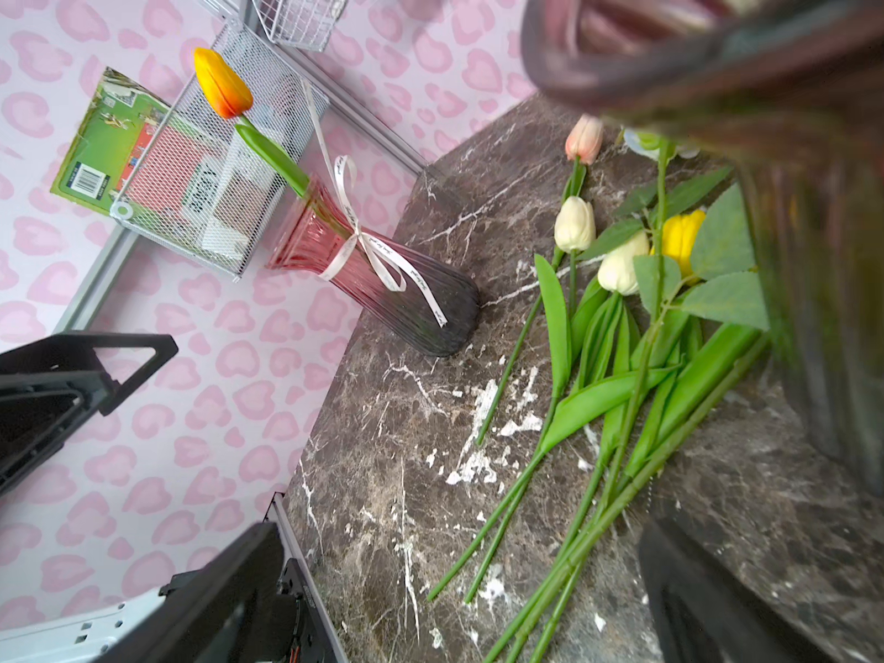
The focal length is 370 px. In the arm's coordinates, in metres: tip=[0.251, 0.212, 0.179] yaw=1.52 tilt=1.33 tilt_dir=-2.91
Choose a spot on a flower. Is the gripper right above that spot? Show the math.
Flower: at (617, 279)
Where the gripper would land: (720, 616)
Gap right in the image ≈ 0.025 m (measured in the arm's xy plane; from this camera angle, the point appears left of the landing spot)
Gap up in the image ≈ 0.182 m
Image right, in the arm's axes = (cos(yaw), sin(yaw)) = (cos(1.52), sin(1.52)) = (0.051, 0.999)
Image up, in the arm's axes = (-sin(yaw), cos(yaw)) = (-0.999, 0.051)
Move = gap right × image right + gap up × image up = 0.025 × (0.051, 0.999) + 0.182 × (-0.999, 0.051) = (-0.181, 0.034) m
New position = tip + move = (0.251, 0.212) + (-0.181, 0.034) = (0.070, 0.246) m
Length of the move = √((-0.181)² + 0.034²) = 0.184 m
Lined up (within 0.02 m)? 0.184 ≥ 0.02, so no
